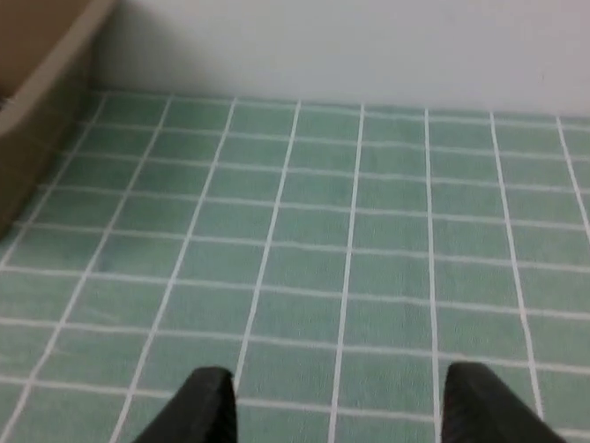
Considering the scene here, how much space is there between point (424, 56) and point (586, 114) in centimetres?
13.2

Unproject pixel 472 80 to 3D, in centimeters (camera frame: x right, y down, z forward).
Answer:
(13.0, -10.4, 58.5)

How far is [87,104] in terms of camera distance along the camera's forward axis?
599mm

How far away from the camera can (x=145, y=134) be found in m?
0.568

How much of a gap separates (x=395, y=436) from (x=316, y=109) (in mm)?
302

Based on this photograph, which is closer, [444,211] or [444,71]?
[444,211]

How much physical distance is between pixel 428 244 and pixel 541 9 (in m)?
0.197

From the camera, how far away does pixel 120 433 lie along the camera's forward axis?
361 millimetres

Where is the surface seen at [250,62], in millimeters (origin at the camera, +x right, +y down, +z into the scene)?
(-33, -118, 595)

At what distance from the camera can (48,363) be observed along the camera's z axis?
394mm

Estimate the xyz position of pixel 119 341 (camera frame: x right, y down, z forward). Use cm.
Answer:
(-8.8, 6.1, 40.6)

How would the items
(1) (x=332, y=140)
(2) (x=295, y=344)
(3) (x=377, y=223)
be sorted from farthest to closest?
1. (1) (x=332, y=140)
2. (3) (x=377, y=223)
3. (2) (x=295, y=344)

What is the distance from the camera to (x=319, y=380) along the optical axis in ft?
1.268

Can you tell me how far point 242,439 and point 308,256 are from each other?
0.133 meters

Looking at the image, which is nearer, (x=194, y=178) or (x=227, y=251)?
(x=227, y=251)

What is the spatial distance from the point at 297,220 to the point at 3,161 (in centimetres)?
17.0

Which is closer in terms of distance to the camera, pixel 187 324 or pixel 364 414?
pixel 364 414

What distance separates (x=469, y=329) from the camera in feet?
1.359

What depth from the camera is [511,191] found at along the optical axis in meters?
0.515

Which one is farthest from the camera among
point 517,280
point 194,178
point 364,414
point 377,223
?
point 194,178

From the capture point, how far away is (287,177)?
20.73 inches

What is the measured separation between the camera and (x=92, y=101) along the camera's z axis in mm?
604

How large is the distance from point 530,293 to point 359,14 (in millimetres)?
239
